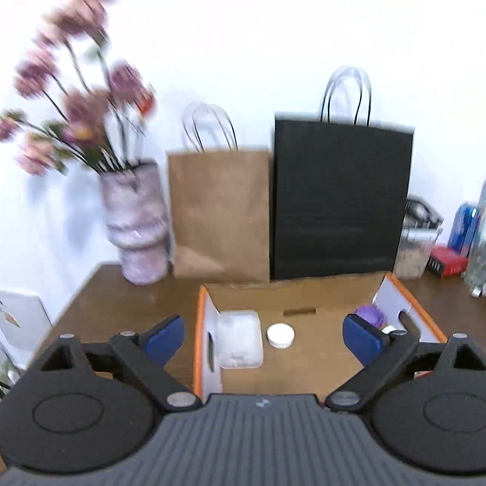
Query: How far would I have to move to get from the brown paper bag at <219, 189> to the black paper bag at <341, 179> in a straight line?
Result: 8.9 in
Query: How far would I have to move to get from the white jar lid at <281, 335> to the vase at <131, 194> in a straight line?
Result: 13.8 in
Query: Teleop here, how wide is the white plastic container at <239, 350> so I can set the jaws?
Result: 2.6 in
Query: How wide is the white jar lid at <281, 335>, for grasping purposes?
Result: 1.6 in
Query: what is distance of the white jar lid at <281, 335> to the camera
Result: 16.2 in
